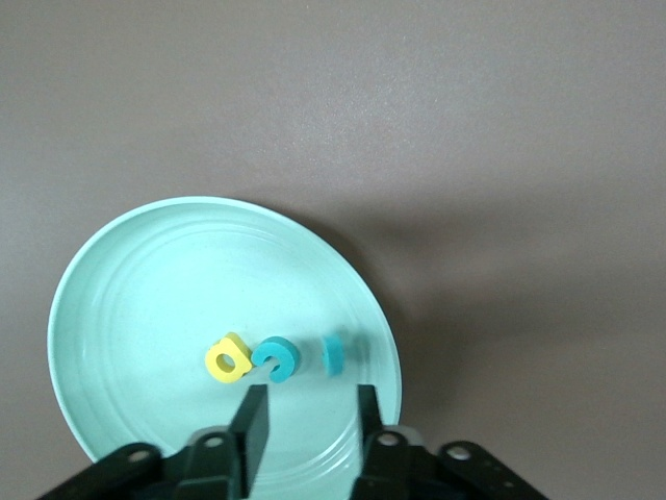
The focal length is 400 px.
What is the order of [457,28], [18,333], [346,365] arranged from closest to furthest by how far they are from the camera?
[457,28] → [346,365] → [18,333]

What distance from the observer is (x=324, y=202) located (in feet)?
0.70

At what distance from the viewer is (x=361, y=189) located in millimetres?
211

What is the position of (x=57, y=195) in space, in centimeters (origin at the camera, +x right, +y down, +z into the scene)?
(-16.2, -3.4, 23.2)

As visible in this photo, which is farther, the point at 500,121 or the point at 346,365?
the point at 346,365

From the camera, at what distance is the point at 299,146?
0.690 ft

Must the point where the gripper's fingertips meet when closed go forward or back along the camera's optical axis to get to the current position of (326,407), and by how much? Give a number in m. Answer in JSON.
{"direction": "forward", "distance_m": 0.065}

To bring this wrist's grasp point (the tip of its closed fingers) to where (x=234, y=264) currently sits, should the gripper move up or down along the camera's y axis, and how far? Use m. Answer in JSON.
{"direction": "up", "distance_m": 0.057}

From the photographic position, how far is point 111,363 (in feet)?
0.77

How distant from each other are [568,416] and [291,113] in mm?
223

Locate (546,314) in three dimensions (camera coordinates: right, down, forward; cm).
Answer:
(11.2, 3.2, 21.2)

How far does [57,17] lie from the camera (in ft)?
0.70

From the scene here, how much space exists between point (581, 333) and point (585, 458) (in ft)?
0.25

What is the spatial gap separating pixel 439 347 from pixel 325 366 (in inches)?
2.52

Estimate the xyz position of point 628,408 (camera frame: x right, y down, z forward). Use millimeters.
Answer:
(159, 84, 217)

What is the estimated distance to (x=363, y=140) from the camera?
0.21 metres

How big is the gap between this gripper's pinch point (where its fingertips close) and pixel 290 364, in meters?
0.06

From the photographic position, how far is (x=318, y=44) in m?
0.20

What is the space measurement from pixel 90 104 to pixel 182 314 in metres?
0.13

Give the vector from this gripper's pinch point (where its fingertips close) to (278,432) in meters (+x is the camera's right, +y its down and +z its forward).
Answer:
(-0.024, 0.043, 0.073)

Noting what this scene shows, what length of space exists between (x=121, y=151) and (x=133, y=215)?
0.05m

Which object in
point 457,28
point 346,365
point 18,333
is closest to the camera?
point 457,28

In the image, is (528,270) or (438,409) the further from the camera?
(438,409)

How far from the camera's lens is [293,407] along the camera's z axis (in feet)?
0.76

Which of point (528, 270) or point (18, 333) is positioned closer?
point (528, 270)

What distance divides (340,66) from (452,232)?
0.10 metres

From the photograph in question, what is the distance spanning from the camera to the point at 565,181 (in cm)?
19.9
